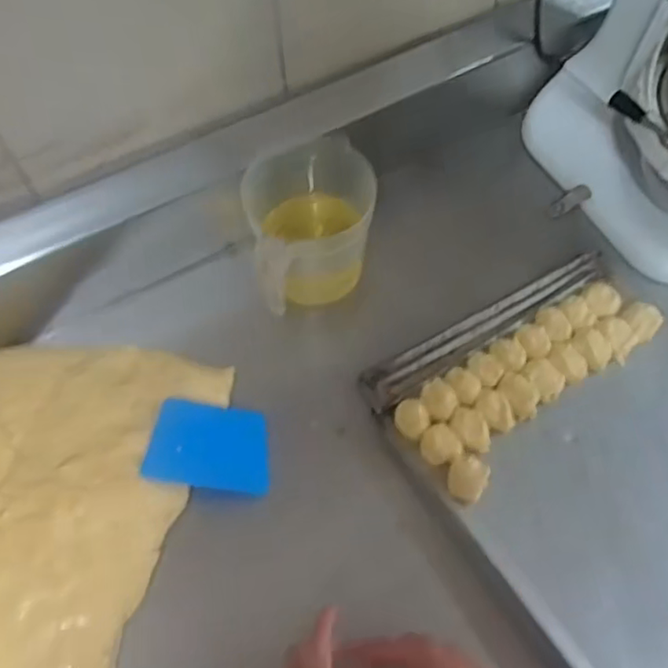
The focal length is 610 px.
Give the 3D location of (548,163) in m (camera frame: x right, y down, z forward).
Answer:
(0.302, -0.241, 0.854)

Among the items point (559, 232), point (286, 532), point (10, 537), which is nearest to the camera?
point (10, 537)

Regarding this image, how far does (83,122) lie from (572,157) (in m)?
0.625

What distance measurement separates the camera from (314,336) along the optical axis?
87.8 centimetres

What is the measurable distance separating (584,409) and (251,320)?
14.95 inches

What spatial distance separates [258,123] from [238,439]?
1.176ft

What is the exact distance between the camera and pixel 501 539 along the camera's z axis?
56.8 centimetres

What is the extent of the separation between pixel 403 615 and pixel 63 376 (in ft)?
1.412

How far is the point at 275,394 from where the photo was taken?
684mm

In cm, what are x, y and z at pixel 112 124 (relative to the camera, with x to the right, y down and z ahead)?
(-22.5, -21.3, 61.7)

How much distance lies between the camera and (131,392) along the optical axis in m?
0.648

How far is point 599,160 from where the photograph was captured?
2.689 feet

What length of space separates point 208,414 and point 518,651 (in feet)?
1.251

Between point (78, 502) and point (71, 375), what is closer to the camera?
point (78, 502)

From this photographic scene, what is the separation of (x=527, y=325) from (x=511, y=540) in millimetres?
233

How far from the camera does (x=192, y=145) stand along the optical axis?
0.681 m

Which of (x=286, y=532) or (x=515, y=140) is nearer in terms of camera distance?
(x=286, y=532)

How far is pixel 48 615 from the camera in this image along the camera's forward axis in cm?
54.0

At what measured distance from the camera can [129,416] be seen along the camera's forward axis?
0.633 meters

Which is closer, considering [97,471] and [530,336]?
[97,471]

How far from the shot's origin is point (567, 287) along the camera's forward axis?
2.355ft

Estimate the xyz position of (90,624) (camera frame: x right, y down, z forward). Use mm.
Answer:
(-221, 263, 549)

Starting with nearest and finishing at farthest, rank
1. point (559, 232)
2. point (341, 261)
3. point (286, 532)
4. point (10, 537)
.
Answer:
point (10, 537) → point (286, 532) → point (341, 261) → point (559, 232)
